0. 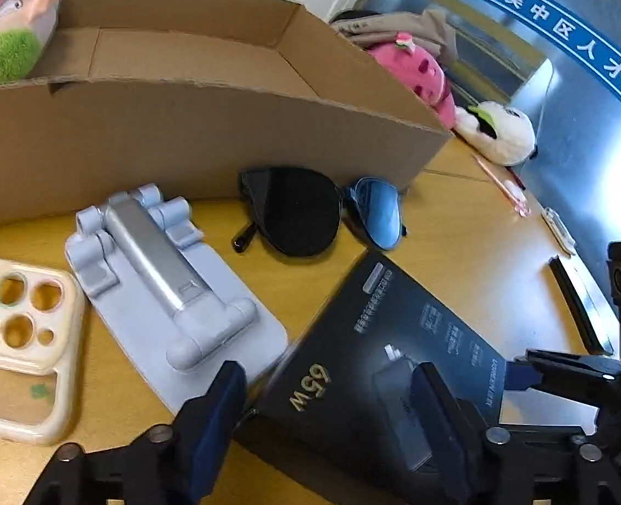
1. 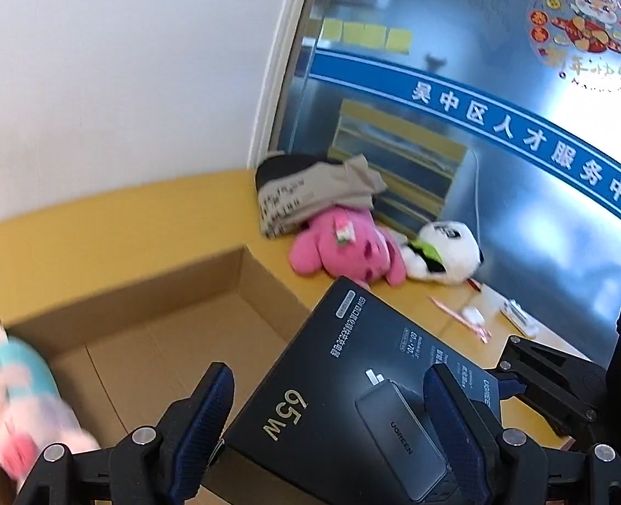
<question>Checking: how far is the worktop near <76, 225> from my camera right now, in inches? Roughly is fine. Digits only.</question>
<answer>24</answer>
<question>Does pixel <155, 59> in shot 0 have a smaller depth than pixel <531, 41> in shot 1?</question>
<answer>yes</answer>
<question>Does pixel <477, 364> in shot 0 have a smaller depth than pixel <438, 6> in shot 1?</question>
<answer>yes</answer>
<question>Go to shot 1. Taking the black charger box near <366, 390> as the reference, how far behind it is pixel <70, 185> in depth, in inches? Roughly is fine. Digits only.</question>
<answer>23</answer>
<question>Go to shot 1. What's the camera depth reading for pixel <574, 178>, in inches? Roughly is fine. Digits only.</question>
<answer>23</answer>
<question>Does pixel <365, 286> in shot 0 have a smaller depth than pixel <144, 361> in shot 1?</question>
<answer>yes</answer>
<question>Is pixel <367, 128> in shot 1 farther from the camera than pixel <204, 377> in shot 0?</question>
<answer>yes</answer>
